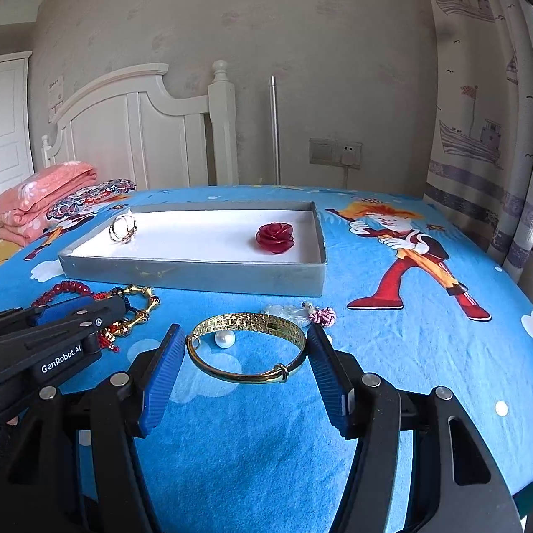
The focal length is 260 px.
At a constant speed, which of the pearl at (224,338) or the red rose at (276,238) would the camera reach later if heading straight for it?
the red rose

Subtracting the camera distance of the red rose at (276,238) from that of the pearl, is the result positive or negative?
negative

